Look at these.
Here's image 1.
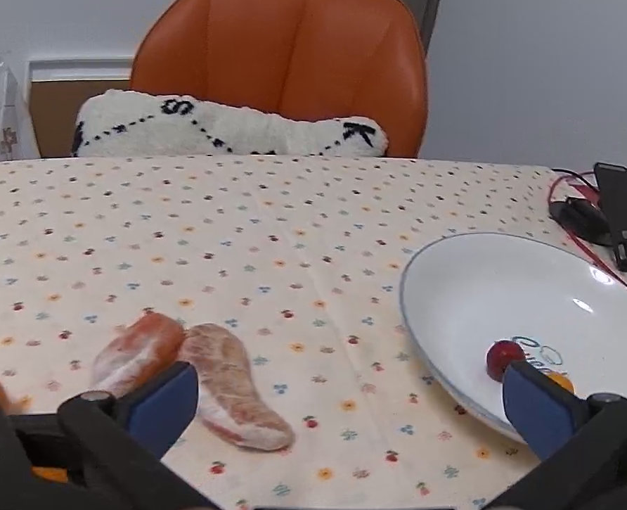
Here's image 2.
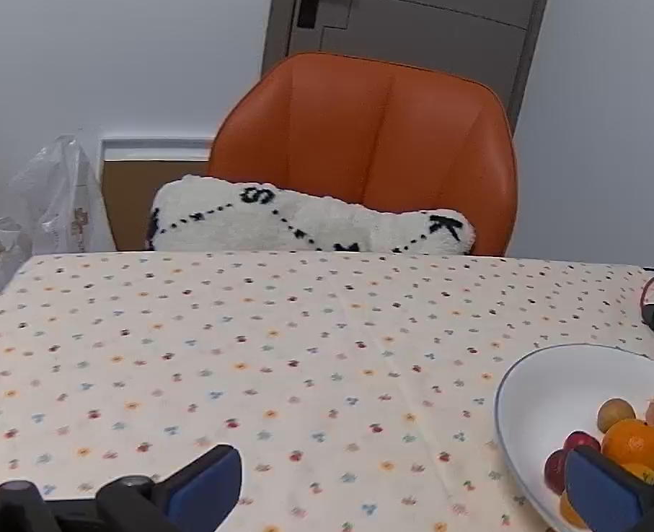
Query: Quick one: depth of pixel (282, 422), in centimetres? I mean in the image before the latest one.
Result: 25.7 cm or so.
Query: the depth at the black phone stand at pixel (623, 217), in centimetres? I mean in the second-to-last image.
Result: Approximately 47.6 cm.
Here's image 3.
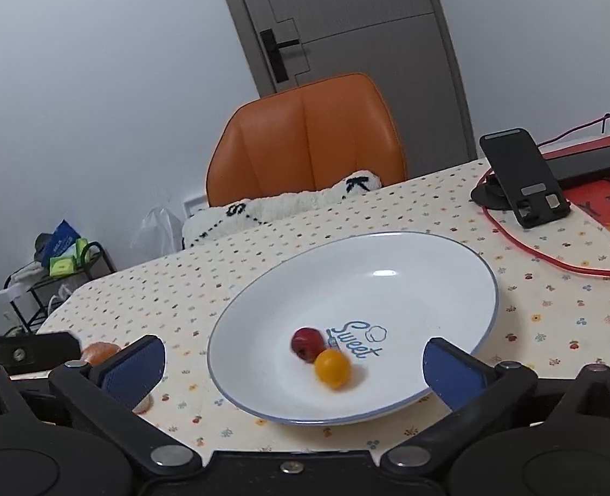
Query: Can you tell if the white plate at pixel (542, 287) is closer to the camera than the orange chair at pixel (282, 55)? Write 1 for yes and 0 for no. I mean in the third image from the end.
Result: 1
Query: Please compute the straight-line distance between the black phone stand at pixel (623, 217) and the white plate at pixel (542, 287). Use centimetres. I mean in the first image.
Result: Estimated: 18.5 cm.
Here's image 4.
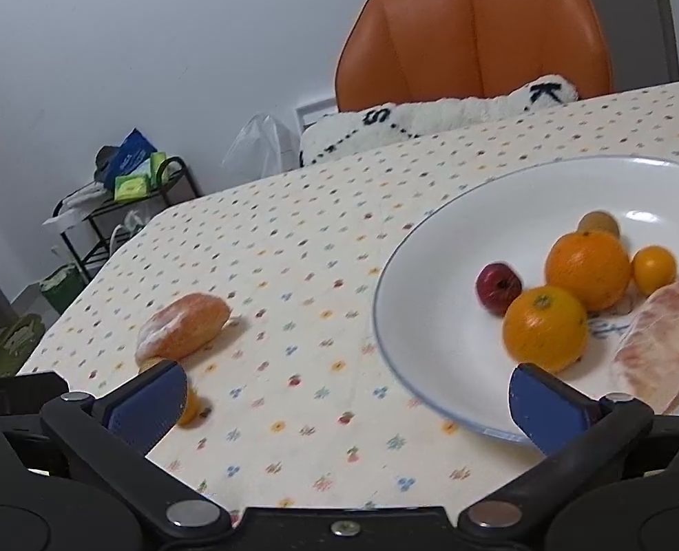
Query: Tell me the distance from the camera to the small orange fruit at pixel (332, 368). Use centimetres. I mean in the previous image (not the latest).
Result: 25.5 cm from the camera.
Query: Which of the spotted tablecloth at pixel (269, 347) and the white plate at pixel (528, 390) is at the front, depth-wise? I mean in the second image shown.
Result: I'd say the white plate.
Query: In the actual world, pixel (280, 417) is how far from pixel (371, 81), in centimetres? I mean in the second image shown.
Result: It comes to 66.7 cm.
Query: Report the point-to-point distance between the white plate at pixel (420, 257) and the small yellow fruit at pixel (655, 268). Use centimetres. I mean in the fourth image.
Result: Best guess: 12.7 cm.
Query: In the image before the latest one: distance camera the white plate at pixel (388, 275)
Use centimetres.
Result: It's 34.1 cm away.
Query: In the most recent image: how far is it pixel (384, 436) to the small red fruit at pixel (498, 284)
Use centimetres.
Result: It's about 9.3 cm.
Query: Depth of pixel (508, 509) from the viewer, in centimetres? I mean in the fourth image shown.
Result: 5.9 cm.
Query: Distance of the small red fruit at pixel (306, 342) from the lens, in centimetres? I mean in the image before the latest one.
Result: About 28.5 cm from the camera.
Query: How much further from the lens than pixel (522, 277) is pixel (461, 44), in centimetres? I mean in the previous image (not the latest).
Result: Estimated 118.7 cm.
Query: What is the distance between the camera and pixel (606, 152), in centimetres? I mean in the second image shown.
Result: Roughly 132.5 cm.
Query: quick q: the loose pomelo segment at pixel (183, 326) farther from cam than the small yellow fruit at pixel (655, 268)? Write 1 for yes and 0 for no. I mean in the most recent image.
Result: 1
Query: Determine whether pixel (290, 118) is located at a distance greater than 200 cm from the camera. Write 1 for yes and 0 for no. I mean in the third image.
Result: 0
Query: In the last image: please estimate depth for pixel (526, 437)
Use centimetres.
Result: I'd say 16.0 cm.
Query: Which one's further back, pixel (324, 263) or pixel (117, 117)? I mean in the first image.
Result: It's pixel (117, 117).
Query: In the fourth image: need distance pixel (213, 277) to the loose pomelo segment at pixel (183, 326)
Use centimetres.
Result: Straight line: 10.8 cm.
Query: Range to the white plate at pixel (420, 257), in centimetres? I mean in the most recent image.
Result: Roughly 28.3 cm.
